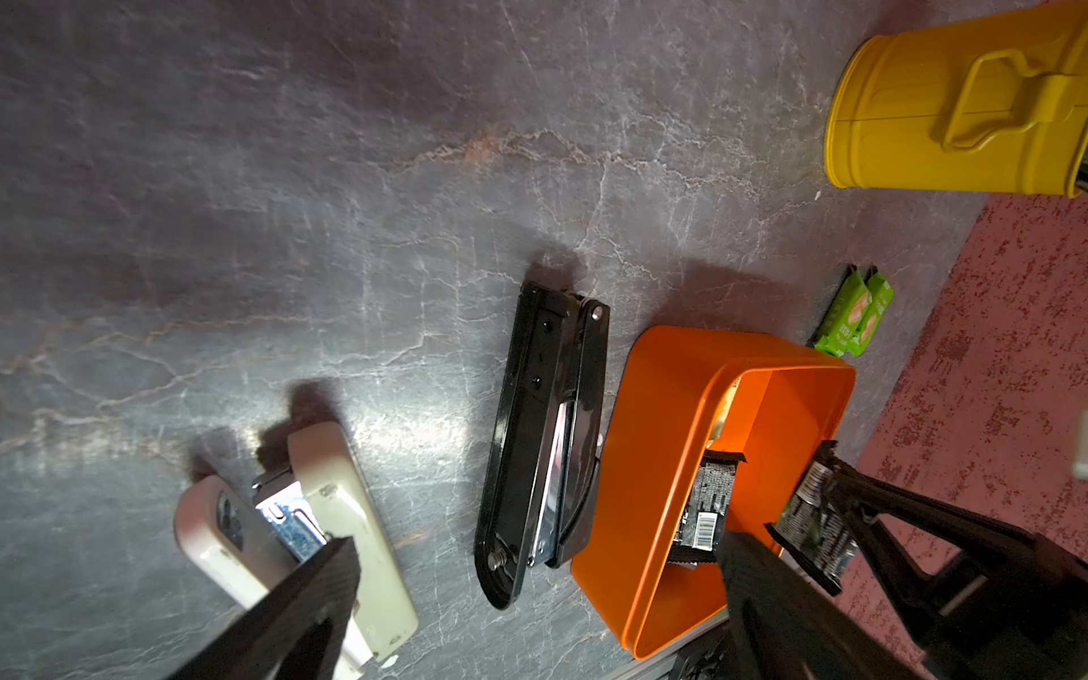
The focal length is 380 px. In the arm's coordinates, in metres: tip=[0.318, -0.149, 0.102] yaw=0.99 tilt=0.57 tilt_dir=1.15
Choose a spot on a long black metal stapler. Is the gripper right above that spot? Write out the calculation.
Long black metal stapler: pixel (538, 501)
Where the gripper would land: (427, 392)
Gap right in the image ~ 0.035 m
Gap up in the image ~ -0.048 m
Image right, in the arm's axes = (cos(yaw), sin(yaw)) = (cos(0.99), sin(0.99)) = (0.549, 0.836)
Image up, in the arm's axes = (-sin(yaw), cos(yaw)) = (-0.836, 0.549)
Move = gap right * image right + gap up * image up = 0.035 * (0.549, 0.836) + (-0.048) * (-0.836, 0.549) = (0.059, 0.003) m
New position = tip + move = (0.318, -0.149) + (0.059, 0.003) = (0.377, -0.146) m
Distance to move = sqrt(0.059**2 + 0.003**2) = 0.059 m
Lined up (within 0.02 m)? 0.059 >= 0.02, so no
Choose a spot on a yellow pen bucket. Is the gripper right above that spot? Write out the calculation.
Yellow pen bucket: pixel (961, 102)
Where the gripper would land: (427, 392)
Gap right in the image ~ 0.281 m
Gap up in the image ~ 0.115 m
Image right, in the arm's axes = (cos(yaw), sin(yaw)) = (cos(0.99), sin(0.99)) = (0.549, 0.836)
Image up, in the arm's axes = (-sin(yaw), cos(yaw)) = (-0.836, 0.549)
Move = gap right * image right + gap up * image up = 0.281 * (0.549, 0.836) + 0.115 * (-0.836, 0.549) = (0.058, 0.298) m
New position = tip + move = (0.318, -0.149) + (0.058, 0.298) = (0.376, 0.149) m
Distance to move = sqrt(0.058**2 + 0.298**2) = 0.304 m
Lined up (within 0.02 m)? 0.304 >= 0.02, so no
